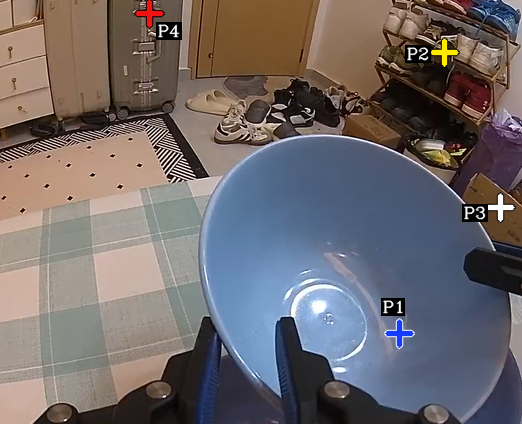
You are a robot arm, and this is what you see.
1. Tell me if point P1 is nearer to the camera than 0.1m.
no
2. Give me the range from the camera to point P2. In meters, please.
1.38m
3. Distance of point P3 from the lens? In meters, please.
1.14m
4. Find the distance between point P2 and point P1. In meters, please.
1.74m
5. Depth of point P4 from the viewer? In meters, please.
1.48m
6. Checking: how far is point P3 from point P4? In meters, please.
1.97m
